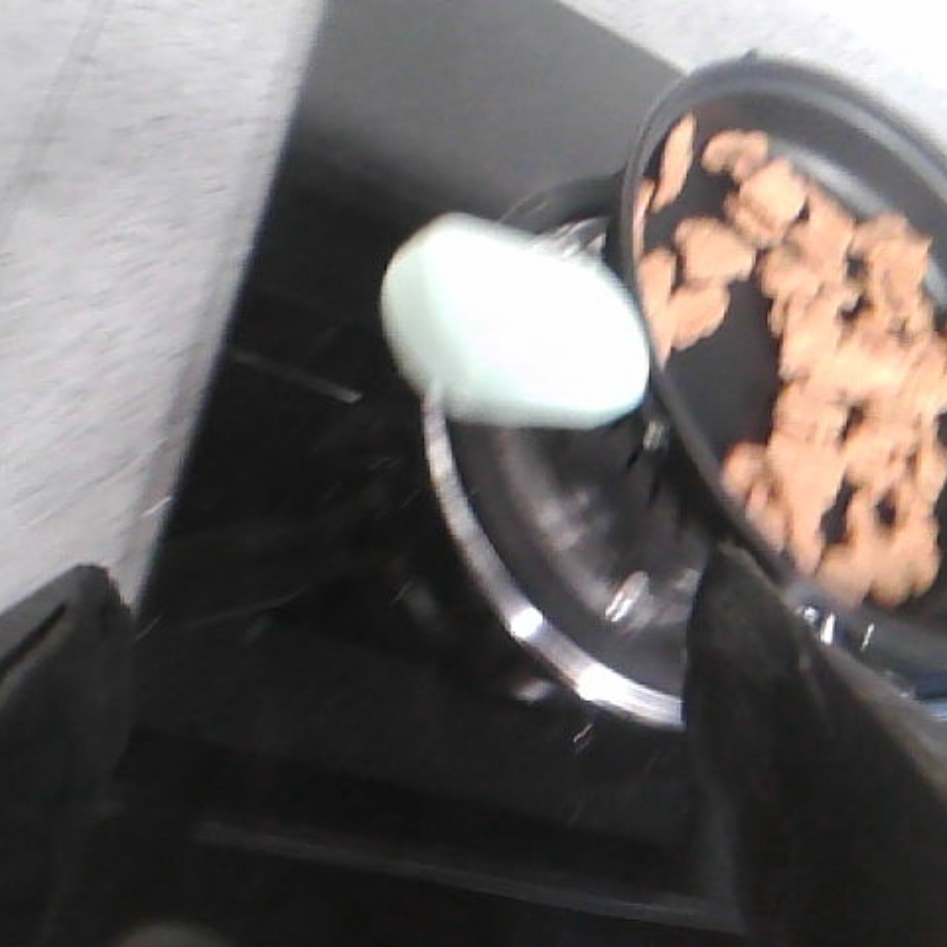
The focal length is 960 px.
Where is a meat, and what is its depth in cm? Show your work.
Position in the image: (679, 146)
Edges: (667, 203), (685, 117)
Size in pixels = √((685 - 667)² + (203 - 117)²) = 88 px
True size ≈ 2.3 cm
Depth = focal length · true size / size in pixels = 960 · 2.3 / 88 = 25.1 cm
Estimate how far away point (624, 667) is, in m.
0.276
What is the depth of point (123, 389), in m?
0.252
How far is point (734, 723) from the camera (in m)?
0.098
